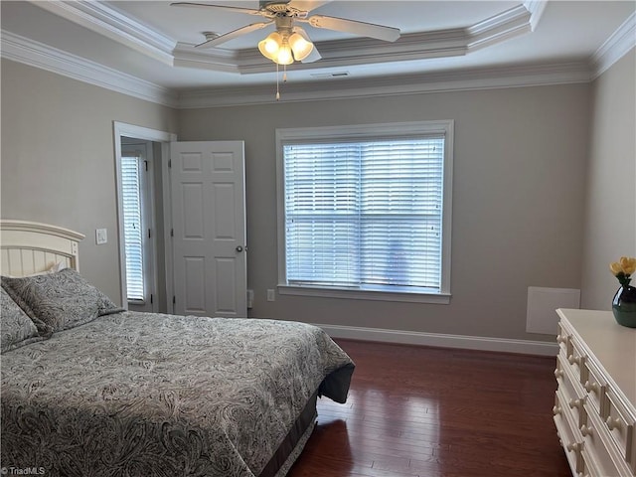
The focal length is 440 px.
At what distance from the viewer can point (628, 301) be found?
2.09 metres

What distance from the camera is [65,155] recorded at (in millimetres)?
3395

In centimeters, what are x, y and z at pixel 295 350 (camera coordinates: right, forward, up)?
(-13, 245, -63)

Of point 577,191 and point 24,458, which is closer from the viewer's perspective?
point 24,458

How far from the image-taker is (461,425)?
2.80m

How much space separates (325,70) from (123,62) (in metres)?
1.67

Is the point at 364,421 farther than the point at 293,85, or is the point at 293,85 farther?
the point at 293,85

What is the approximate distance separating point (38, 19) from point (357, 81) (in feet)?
8.51

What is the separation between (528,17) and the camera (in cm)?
291

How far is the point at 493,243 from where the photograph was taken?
403 centimetres

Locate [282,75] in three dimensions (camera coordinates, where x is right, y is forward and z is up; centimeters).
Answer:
(-33, 403, 151)

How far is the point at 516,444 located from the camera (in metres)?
2.58

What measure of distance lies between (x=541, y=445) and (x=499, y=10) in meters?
2.82

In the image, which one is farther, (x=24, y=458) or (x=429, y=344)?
(x=429, y=344)

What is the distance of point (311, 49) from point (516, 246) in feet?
8.64

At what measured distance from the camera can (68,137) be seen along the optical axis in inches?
134

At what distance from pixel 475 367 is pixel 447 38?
2.71m

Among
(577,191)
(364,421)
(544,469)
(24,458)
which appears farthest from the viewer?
(577,191)

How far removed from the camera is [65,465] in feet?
5.77

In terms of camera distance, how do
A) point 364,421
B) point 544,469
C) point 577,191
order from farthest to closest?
point 577,191 → point 364,421 → point 544,469

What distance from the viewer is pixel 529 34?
2980 mm

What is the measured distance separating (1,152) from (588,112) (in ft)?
14.8

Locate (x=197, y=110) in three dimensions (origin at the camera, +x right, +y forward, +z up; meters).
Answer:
(-1.32, 4.76, 1.39)
